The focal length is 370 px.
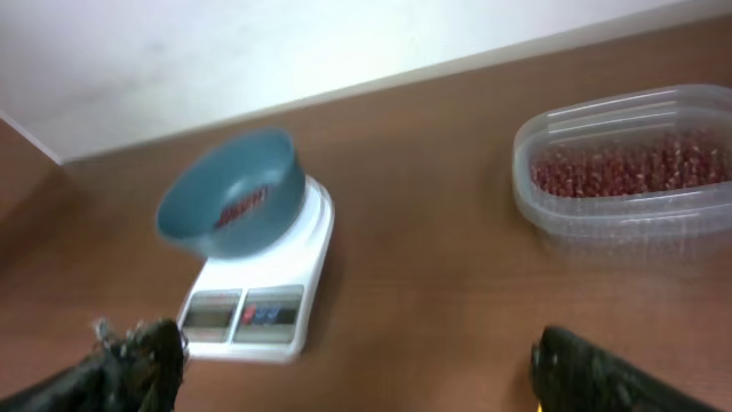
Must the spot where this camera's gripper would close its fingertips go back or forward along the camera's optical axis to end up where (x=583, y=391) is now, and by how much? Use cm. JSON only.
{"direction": "back", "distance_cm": 1.9}

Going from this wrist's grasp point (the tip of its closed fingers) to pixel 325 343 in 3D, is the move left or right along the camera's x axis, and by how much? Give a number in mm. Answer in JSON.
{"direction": "left", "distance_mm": 34}

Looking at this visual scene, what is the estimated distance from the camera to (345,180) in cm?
49.1

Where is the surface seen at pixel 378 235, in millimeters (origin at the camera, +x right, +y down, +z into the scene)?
(17, 32, 405)

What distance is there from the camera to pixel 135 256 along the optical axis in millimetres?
544

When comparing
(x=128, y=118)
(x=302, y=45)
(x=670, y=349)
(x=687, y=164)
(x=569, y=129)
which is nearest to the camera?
(x=670, y=349)

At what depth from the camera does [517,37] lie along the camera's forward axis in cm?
56.0

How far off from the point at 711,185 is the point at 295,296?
12.86 inches

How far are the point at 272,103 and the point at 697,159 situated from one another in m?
0.642

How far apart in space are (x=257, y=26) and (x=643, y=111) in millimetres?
560

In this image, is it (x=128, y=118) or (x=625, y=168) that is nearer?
(x=625, y=168)

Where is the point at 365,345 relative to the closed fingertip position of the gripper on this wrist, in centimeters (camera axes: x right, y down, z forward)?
(0.3, 8.6, 22.7)

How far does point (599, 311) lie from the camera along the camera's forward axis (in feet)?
0.899

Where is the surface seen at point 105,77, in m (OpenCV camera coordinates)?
(-0.521, -0.259, 0.745)

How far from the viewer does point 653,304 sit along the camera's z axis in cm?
26.5

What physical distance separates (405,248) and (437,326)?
9.1 centimetres

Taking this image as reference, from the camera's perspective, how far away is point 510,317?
0.295 metres

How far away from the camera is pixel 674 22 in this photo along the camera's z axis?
0.475 m

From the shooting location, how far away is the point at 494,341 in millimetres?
286

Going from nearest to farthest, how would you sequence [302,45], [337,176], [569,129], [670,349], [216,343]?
[670,349] → [569,129] → [216,343] → [337,176] → [302,45]

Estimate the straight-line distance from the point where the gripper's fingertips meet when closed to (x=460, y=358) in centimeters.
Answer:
22.3

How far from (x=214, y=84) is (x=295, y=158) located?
1.445 ft

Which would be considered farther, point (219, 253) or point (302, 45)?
point (302, 45)

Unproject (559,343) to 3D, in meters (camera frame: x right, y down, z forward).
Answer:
(0.046, 0.032, 0.085)

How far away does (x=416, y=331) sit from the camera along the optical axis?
0.315 m

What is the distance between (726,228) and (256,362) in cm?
39.7

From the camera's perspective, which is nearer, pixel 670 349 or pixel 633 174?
pixel 670 349
